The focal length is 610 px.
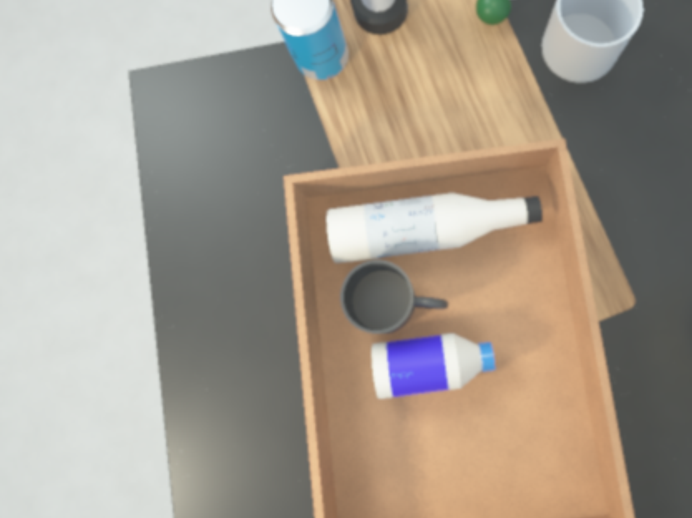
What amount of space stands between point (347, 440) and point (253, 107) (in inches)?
16.01

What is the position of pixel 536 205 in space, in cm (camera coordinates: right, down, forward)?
(20.6, -5.8, 63.8)

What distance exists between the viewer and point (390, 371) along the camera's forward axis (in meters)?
0.627

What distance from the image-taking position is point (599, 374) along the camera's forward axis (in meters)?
0.582

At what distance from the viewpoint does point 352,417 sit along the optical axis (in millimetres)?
684

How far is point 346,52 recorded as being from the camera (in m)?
0.720

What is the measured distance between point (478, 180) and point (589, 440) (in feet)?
1.021

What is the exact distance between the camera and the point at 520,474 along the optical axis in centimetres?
65.0

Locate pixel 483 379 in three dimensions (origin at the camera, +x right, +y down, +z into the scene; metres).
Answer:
(0.152, 0.132, 0.668)

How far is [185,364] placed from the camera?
2.369 ft

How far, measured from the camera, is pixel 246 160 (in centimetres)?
74.3

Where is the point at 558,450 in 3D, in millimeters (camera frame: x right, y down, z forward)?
(228, 206, 647)

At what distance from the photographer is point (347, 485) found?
2.216 ft

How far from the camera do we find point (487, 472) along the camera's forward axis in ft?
2.150
